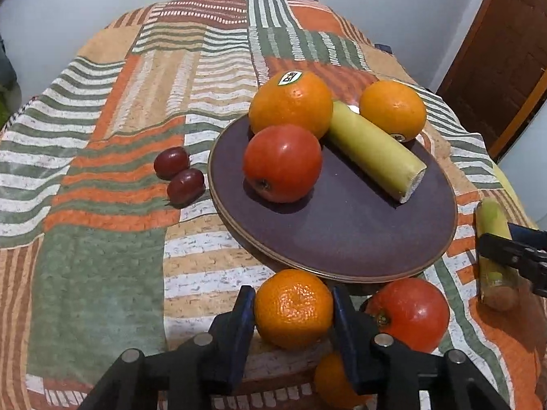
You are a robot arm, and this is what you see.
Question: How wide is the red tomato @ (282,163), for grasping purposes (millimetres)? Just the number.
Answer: 47

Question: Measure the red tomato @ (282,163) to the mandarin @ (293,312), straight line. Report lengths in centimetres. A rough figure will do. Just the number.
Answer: 8

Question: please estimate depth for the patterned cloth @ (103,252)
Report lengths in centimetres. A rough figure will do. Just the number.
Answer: 12

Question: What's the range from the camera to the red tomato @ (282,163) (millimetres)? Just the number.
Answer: 133

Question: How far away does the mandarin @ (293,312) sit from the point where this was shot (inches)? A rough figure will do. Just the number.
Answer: 4

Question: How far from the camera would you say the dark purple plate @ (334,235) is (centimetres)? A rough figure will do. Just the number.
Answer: 16

